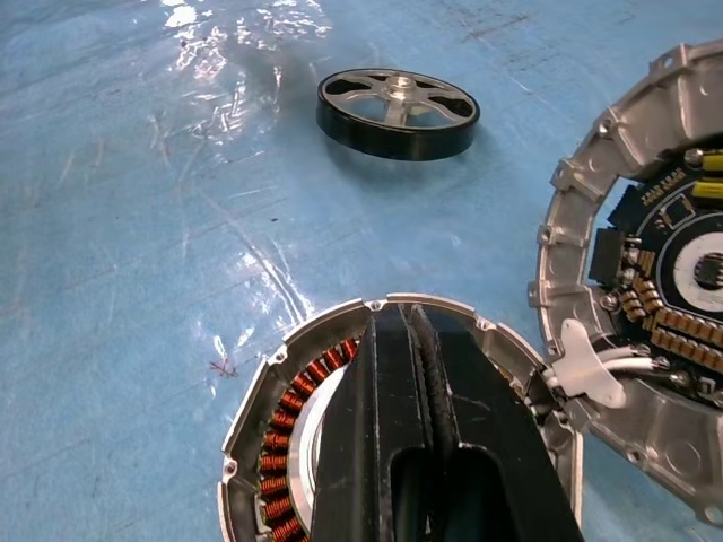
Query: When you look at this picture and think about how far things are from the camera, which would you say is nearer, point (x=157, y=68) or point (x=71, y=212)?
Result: point (x=71, y=212)
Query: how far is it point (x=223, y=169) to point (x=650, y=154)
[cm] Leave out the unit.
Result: 21.5
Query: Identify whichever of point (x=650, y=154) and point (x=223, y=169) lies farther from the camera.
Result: point (x=223, y=169)
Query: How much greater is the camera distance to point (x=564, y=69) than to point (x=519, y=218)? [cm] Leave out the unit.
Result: 7.4
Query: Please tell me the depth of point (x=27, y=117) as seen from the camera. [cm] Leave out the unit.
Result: 32.2
